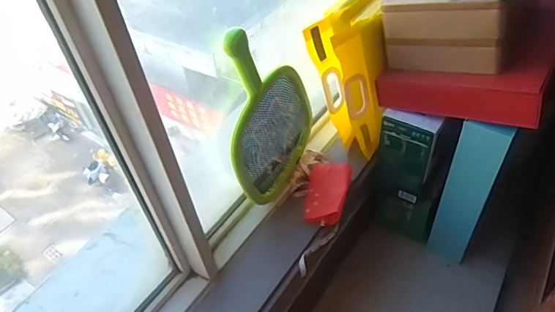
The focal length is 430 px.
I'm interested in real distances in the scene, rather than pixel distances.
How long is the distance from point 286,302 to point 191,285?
0.172 metres

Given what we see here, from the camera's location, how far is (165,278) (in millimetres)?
718

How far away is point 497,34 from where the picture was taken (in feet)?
2.217

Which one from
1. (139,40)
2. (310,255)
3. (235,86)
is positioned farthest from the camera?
(310,255)

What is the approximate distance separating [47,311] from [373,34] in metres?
0.772

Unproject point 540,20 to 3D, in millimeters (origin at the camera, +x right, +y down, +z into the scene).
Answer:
(503, -258, 814)

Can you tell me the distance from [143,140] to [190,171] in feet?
0.599

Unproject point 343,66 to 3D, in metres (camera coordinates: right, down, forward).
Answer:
(0.128, -0.173, 0.822)

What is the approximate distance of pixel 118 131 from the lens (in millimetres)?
506

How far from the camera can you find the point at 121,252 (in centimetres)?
81.2

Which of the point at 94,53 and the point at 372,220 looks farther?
the point at 372,220

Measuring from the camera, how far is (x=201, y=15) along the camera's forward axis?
57.1 centimetres

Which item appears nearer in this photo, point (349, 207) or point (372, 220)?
point (349, 207)

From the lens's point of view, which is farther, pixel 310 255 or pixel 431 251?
pixel 431 251

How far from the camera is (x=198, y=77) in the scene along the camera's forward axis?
61.7 centimetres

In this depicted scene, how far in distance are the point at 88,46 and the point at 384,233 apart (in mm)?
819

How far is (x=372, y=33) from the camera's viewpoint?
0.799 meters

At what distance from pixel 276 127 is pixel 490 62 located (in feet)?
1.247

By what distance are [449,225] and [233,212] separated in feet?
1.539

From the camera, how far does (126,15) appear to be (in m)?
0.456

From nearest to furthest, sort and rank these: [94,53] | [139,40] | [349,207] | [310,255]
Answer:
1. [94,53]
2. [139,40]
3. [310,255]
4. [349,207]

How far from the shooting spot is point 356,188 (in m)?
0.906

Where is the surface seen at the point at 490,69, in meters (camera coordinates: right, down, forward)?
(0.355, -0.143, 0.709)
